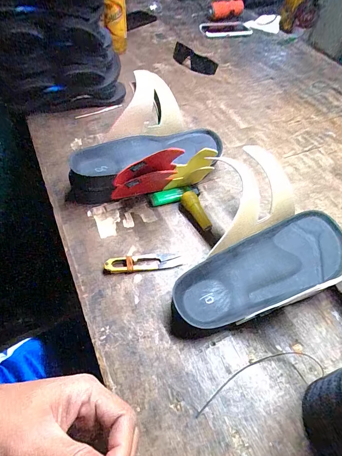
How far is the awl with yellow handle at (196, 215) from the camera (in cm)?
42.8
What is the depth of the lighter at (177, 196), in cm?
45.8
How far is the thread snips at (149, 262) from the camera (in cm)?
38.5
